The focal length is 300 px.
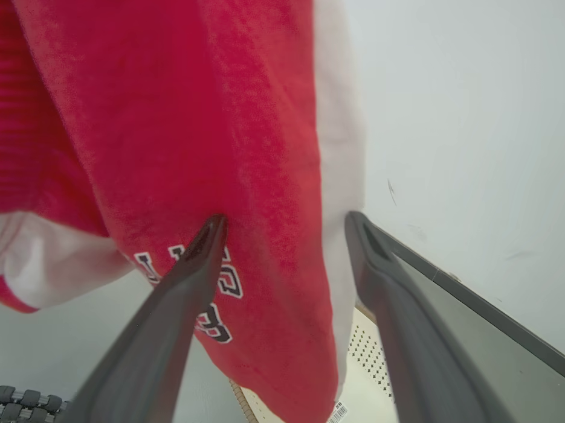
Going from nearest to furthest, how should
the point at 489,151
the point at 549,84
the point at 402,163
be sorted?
the point at 549,84 < the point at 489,151 < the point at 402,163

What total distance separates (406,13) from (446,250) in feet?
1.48

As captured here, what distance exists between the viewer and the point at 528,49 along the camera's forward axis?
0.36 m

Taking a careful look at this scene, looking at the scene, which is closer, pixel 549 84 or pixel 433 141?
pixel 549 84

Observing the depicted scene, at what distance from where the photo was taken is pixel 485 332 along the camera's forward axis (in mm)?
601

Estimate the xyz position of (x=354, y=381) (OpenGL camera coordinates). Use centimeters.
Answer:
(13.1, -30.4, -53.0)

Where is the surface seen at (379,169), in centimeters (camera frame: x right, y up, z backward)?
(21.8, 9.4, -66.6)

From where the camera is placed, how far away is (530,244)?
481 millimetres

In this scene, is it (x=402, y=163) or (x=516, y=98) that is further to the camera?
(x=402, y=163)

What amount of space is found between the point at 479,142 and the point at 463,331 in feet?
1.25

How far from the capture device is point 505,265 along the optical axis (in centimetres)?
53.5

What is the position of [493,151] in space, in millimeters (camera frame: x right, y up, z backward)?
(325, 92, -456)

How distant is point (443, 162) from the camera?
53.3cm

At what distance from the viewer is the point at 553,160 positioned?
399mm

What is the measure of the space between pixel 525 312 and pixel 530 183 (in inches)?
10.61

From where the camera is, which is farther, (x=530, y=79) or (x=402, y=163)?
(x=402, y=163)

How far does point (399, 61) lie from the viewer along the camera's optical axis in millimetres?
503

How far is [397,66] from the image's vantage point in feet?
1.68

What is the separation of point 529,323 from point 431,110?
0.44 meters

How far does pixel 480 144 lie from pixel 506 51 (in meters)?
0.14

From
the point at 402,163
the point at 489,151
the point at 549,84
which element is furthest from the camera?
the point at 402,163

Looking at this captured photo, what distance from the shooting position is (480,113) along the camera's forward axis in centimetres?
44.3

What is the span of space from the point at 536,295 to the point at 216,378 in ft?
1.93
